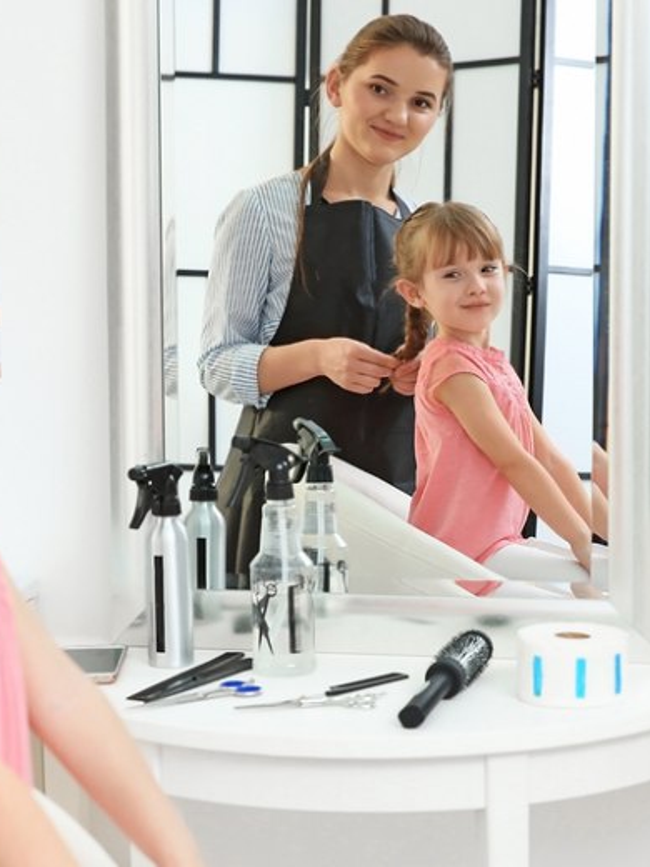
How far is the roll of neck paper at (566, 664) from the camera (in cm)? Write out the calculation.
Opposite edges: (518, 663), (627, 663)
True size parallel to the image plane ≈ 11.0 cm
Size in pixels = 627 - 518 = 109 px
Focal length ≈ 1400 px
Depth = focal length × true size / size in pixels = 1400 × 11.0 / 109 = 141.3 cm
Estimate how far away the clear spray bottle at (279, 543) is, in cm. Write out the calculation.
Opposite edges: (273, 442), (285, 676)
True size parallel to the image plane ≈ 26.0 cm
Size in pixels = √((285 - 273)² + (676 - 442)²) = 234 px
Depth = focal length × true size / size in pixels = 1400 × 26.0 / 234 = 155.6 cm
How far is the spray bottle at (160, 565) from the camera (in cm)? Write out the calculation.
Opposite edges: (153, 463), (173, 668)
True size parallel to the image plane ≈ 23.2 cm
Size in pixels = √((173 - 153)² + (668 - 463)²) = 206 px
Depth = focal length × true size / size in pixels = 1400 × 23.2 / 206 = 157.7 cm
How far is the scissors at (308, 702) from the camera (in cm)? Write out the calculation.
Opposite edges: (236, 705), (377, 703)
True size parallel to the image plane ≈ 14.6 cm
Size in pixels = √((377 - 236)² + (705 - 703)²) = 141 px
Depth = focal length × true size / size in pixels = 1400 × 14.6 / 141 = 145.0 cm
